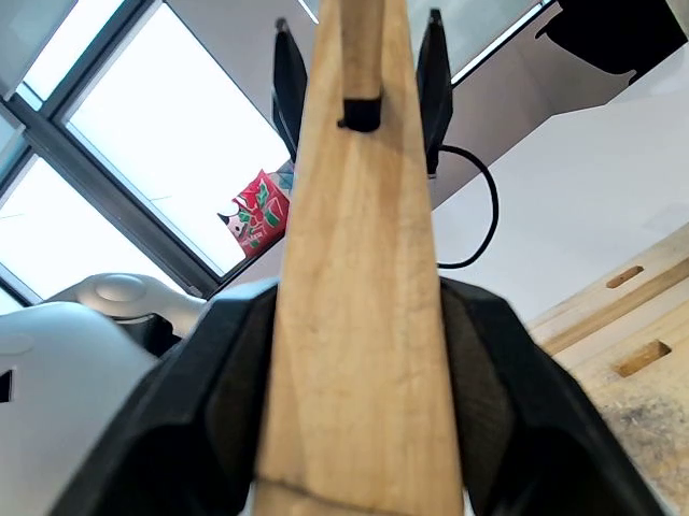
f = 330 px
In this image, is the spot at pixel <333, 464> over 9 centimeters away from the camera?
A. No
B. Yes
A
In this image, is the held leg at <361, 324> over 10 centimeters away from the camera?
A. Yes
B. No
B
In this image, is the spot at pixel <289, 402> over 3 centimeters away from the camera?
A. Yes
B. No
A
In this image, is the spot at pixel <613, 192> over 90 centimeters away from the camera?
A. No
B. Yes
A
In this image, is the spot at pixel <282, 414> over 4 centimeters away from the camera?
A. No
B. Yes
B
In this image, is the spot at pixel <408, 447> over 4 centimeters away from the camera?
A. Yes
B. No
A
